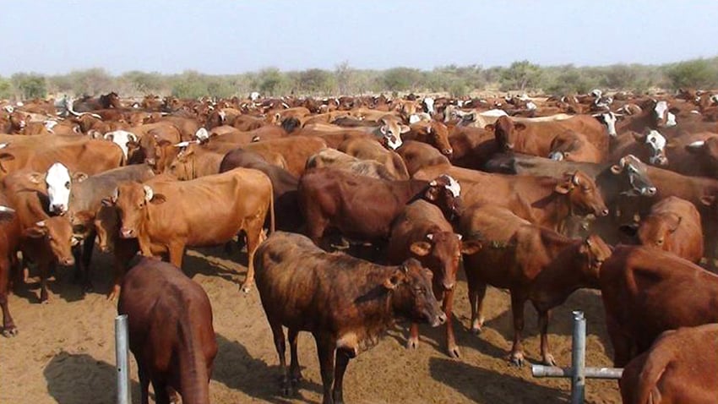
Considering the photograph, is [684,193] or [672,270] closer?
[672,270]

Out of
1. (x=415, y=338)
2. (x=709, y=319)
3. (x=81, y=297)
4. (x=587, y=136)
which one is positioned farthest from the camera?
(x=587, y=136)

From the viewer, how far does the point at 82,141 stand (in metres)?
13.5

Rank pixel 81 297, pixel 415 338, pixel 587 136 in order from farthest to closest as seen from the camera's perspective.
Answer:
pixel 587 136, pixel 81 297, pixel 415 338

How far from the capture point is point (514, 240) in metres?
7.86

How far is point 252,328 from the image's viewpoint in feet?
28.0

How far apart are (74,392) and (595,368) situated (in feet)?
16.1

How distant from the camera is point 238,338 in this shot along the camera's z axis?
27.2 feet

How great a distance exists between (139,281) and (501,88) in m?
64.1

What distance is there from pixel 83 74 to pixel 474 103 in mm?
55647

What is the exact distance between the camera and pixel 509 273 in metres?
7.79

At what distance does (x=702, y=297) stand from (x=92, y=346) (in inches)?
245

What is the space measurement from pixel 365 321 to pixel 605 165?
22.1 feet

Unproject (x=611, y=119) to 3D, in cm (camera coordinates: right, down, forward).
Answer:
(615, -201, 1777)

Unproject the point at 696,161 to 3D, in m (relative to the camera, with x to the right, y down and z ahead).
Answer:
(5.71, -0.68, 12.33)

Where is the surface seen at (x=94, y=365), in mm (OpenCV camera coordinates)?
(-2792, 1723, 7684)

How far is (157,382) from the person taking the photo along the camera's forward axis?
18.9 feet

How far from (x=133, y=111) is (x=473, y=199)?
20145 mm

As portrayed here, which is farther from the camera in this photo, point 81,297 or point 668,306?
point 81,297

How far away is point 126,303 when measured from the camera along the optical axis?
20.2ft

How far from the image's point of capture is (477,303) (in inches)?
333

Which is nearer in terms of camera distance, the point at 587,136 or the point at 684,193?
the point at 684,193

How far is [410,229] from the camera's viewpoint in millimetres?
8164
